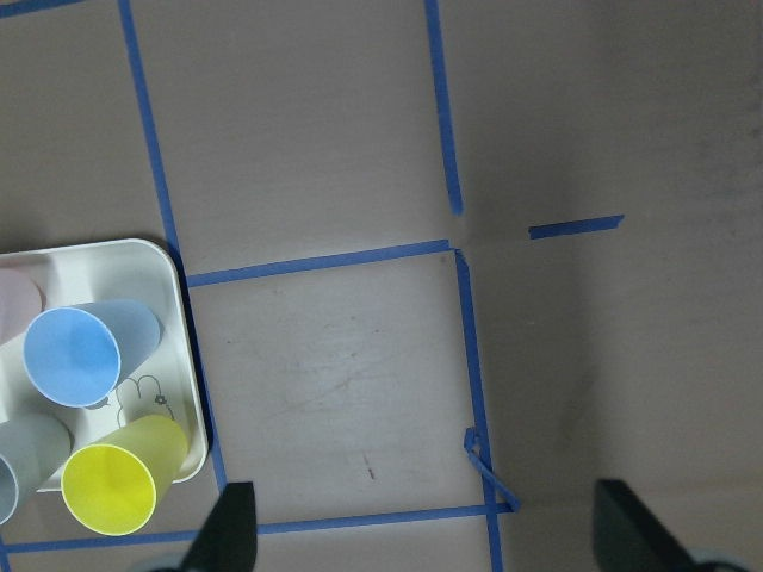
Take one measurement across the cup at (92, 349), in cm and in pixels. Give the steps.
Real size ~ 7.4 cm
Edges: (85, 304), (100, 401)
Size in pixels = sqrt((100 - 85)**2 + (401 - 304)**2) = 98 px
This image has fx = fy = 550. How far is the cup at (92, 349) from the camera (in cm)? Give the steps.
Depth = focal length * real size / size in pixels = 550 * 7.4 / 98 = 41.5 cm
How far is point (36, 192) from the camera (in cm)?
47.4
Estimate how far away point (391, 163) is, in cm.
44.5
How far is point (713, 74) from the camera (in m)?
0.413
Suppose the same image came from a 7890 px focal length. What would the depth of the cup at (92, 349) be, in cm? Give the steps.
Depth = focal length * real size / size in pixels = 7890 * 7.4 / 98 = 595.8 cm
